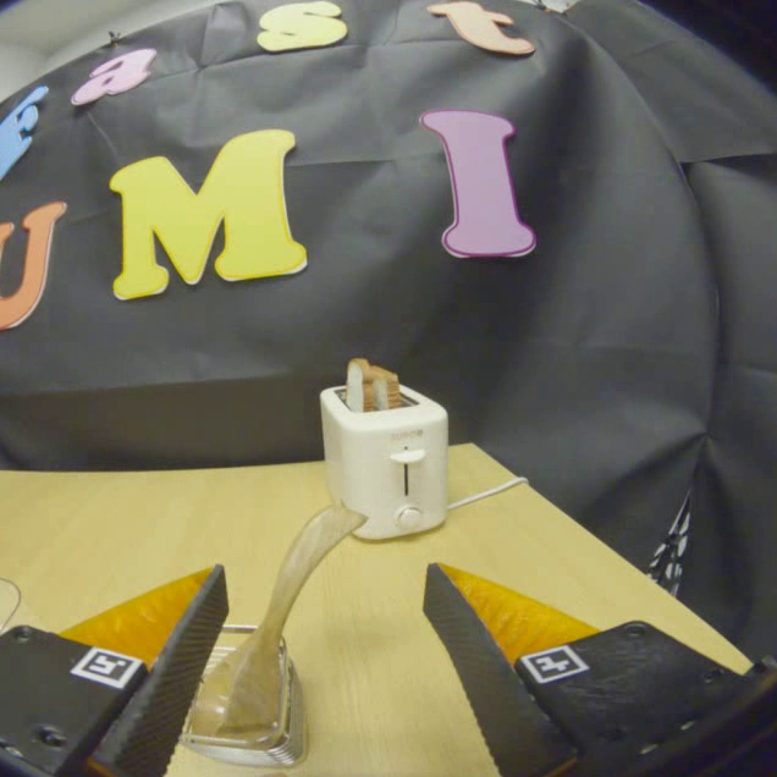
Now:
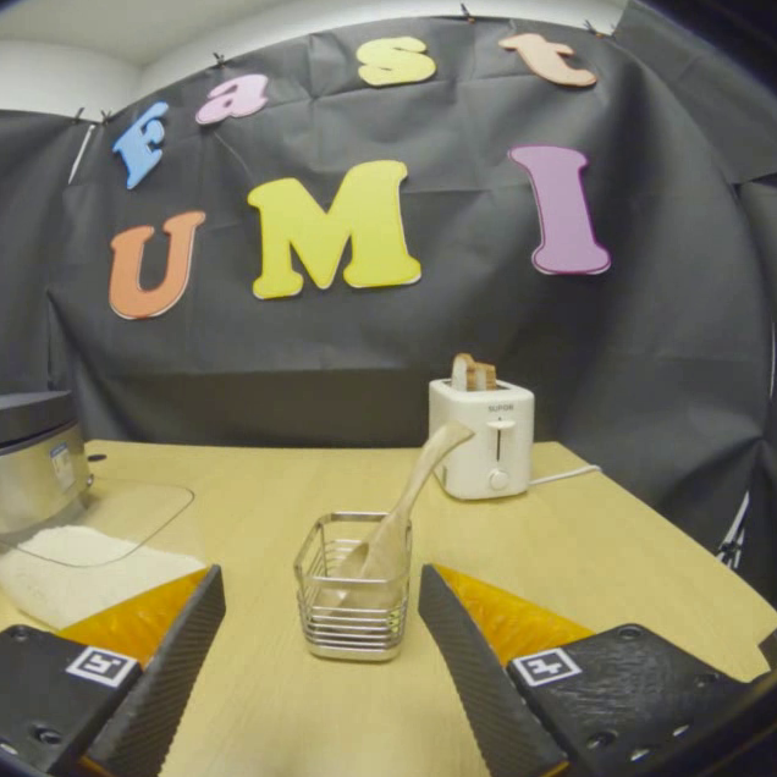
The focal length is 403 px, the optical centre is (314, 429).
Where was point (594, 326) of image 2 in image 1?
[513, 315]
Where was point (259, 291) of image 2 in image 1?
[120, 291]
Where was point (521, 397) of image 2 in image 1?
[431, 418]
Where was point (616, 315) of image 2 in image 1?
[539, 302]
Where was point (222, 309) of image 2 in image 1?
[83, 315]
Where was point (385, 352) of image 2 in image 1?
[266, 357]
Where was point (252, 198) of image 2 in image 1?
[114, 182]
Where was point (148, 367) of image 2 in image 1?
[12, 385]
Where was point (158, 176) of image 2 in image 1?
[24, 166]
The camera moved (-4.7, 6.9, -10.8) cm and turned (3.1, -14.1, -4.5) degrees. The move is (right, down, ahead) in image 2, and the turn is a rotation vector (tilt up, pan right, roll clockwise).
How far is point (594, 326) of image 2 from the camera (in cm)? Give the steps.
Same point in image 1: (513, 315)
Lens distortion: too large to triangulate
Estimated depth: about 61.0 cm
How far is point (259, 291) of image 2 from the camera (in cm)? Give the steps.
Same point in image 1: (120, 291)
Lens distortion: too large to triangulate
Estimated depth: about 82.6 cm
